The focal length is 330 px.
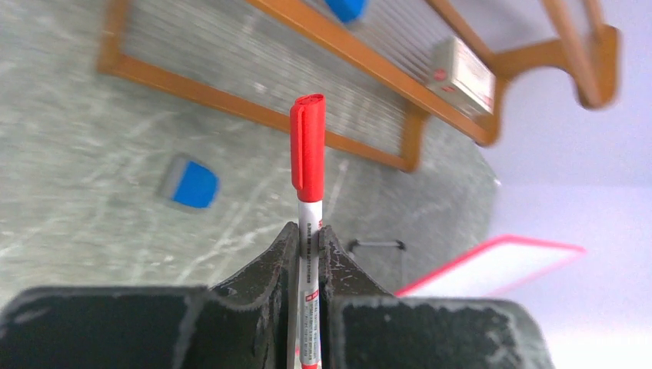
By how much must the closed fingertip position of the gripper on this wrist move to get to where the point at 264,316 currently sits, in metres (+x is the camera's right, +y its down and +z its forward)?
(-0.002, 0.000, -0.104)

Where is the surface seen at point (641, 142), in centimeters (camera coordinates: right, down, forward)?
(63.7, -8.9, 66.1)

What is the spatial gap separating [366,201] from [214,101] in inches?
11.79

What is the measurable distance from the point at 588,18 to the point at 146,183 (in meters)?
0.527

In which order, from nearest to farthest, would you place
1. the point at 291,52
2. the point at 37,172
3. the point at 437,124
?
the point at 37,172, the point at 291,52, the point at 437,124

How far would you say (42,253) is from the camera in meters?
0.271

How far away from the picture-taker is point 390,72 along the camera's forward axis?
0.332 m

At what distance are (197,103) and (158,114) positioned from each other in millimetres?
44

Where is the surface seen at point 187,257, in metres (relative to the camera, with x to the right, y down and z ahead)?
(-0.147, 0.076, 0.353)

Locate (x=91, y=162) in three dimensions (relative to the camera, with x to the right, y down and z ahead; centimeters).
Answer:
(-20.8, -2.1, 29.2)

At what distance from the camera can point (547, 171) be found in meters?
0.869

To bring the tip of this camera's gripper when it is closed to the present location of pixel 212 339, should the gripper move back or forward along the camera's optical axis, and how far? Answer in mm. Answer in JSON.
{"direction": "back", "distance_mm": 116}

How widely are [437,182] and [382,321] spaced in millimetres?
734

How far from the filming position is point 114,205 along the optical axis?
306mm

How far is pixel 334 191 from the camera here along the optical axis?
0.506 meters

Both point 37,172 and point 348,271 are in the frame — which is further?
point 37,172

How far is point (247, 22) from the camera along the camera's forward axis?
15.60 inches

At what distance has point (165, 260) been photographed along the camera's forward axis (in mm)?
338

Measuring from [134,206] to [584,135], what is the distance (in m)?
0.838

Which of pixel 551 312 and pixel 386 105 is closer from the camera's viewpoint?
pixel 386 105

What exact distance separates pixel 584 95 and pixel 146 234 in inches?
21.24

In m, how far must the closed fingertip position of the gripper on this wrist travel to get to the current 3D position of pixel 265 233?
0.283

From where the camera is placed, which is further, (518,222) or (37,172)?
(518,222)

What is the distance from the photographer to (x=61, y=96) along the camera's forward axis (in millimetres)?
277

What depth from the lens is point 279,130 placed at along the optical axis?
42.9 centimetres

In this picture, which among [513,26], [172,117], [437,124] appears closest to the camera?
[172,117]

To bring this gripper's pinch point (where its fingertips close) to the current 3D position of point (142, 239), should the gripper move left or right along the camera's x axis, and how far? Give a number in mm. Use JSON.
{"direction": "left", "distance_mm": 173}
